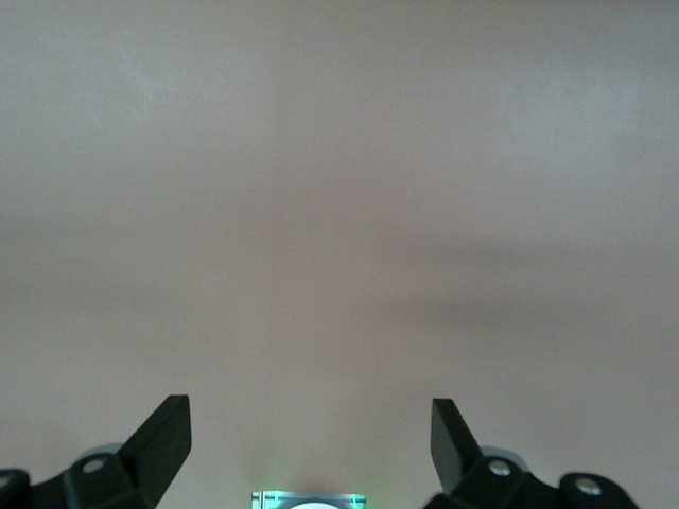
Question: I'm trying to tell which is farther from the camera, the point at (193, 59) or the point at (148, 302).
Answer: the point at (148, 302)

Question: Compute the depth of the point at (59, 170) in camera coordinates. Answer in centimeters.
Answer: 55.0 cm

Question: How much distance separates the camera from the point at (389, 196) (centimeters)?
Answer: 57.3 cm

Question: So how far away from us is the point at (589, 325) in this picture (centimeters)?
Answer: 63.3 cm

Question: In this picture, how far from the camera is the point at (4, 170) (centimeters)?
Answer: 54.7 cm

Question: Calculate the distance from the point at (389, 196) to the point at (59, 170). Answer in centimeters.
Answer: 45.0 cm

